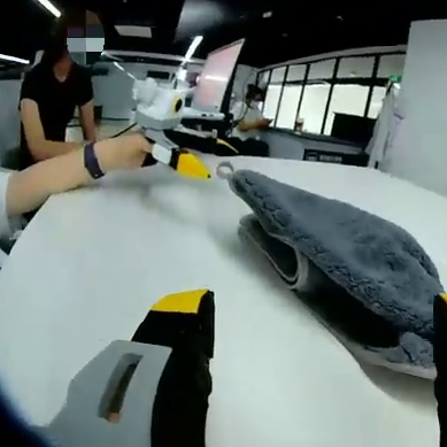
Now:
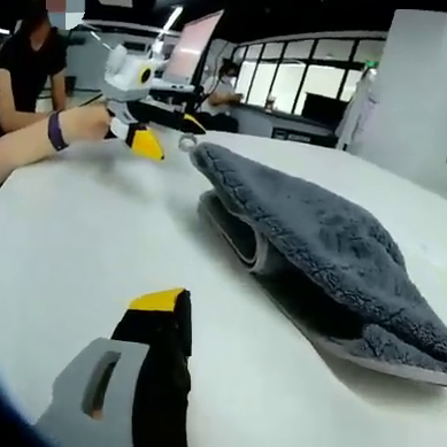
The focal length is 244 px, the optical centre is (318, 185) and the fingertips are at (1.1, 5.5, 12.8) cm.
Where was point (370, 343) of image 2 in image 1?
[406, 350]
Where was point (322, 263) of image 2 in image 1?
[359, 278]
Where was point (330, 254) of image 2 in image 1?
[366, 269]
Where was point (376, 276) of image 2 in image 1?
[410, 287]
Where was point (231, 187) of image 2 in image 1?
[270, 211]
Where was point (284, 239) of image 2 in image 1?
[323, 257]
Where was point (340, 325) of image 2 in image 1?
[378, 335]
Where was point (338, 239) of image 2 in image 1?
[373, 255]
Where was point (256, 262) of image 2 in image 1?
[298, 280]
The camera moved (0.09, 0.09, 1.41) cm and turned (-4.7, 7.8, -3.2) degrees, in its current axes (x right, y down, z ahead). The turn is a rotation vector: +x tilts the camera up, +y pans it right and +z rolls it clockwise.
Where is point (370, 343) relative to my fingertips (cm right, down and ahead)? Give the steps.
Same point in image 1: (406, 350)
Lens distortion: too large to triangulate
Depth by eye ~ 13.0 cm
Right of the camera ~ 3.4 cm
Down from the camera ~ 10.1 cm
Offset = (right, down, depth) - fingertips = (3.4, 10.1, 13.0) - (1.1, 5.5, 12.8) = (2.3, 4.6, 0.2) cm
Between the fingers? no
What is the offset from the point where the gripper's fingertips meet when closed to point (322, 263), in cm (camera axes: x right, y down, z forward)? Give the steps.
Same point in image 1: (359, 278)
Lens distortion: small
With the camera's turn undone = (359, 278) rotated by (4.7, -7.8, 3.2) degrees = (320, 256)
Disparity in y = 256 - 263 = -7 px, too small to triangulate
Depth by eye ~ 17.0 cm
Right of the camera ~ 0.3 cm
Down from the camera ~ 5.6 cm
Offset = (right, down, depth) - fingertips = (0.3, 5.6, 17.0) - (1.1, 5.5, 12.8) = (-0.8, 0.1, 4.2) cm
Between the fingers? no
